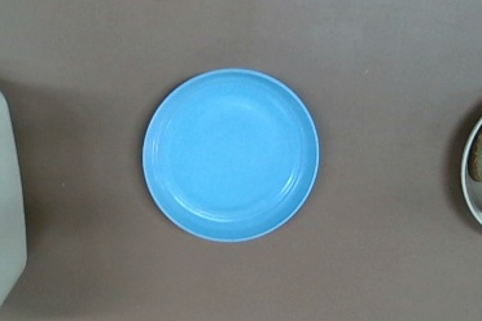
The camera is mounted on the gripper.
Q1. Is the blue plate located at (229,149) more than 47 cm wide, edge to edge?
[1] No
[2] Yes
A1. [1] No

